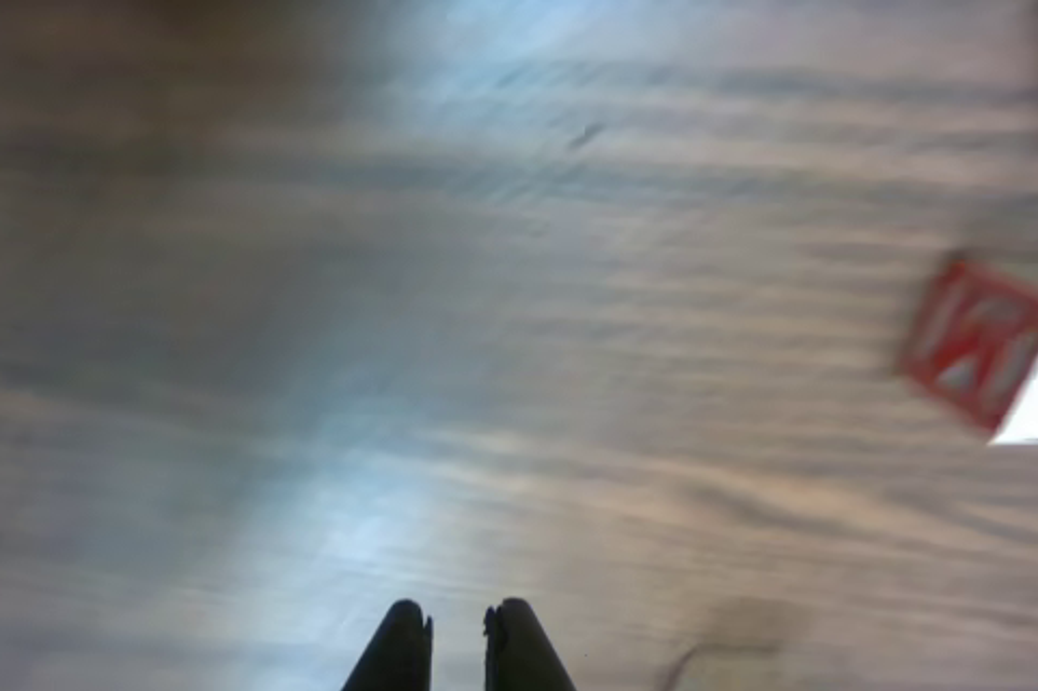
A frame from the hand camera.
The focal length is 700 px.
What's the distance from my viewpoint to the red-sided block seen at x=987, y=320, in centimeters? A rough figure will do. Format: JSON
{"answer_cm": 14}

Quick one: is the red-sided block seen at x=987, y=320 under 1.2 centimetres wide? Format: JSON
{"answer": false}

